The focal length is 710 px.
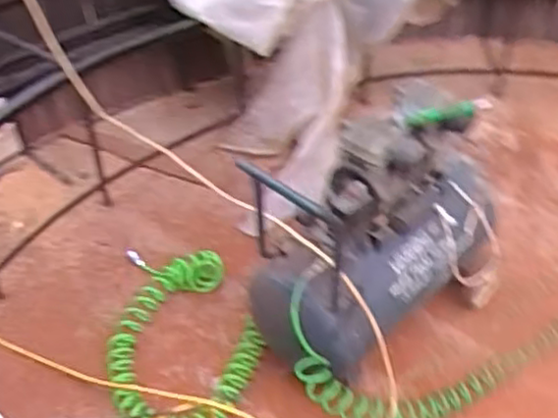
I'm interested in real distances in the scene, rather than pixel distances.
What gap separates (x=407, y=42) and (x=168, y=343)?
1.45 meters

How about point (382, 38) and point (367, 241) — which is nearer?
point (367, 241)

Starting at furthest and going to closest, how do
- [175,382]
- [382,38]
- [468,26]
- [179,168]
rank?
[468,26], [382,38], [179,168], [175,382]

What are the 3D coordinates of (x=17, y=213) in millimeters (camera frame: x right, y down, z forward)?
(-748, 13, 2078)

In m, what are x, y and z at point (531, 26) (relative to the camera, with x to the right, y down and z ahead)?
(0.953, -0.687, 2.650)

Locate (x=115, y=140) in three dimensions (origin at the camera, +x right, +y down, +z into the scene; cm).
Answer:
(-51.0, -21.3, 225.5)

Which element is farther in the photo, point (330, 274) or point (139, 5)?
point (139, 5)

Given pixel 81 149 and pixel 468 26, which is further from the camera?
pixel 468 26

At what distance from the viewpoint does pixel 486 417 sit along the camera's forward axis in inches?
59.81

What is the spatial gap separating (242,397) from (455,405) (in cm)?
46.4

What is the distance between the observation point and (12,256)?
6.444 feet

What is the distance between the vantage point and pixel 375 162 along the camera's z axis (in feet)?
4.41

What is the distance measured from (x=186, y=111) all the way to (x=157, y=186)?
51.9cm

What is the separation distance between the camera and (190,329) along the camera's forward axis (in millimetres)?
1775

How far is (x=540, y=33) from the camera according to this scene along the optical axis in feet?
8.90

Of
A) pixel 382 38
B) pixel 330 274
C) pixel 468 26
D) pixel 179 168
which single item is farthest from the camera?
pixel 468 26

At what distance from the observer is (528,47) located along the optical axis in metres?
2.51

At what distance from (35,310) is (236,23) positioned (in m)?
0.93

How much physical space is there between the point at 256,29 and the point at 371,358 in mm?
977

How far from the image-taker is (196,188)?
2078 mm

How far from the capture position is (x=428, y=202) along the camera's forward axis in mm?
1559

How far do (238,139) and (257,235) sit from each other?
44.8 cm

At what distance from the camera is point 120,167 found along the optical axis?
89.29 inches
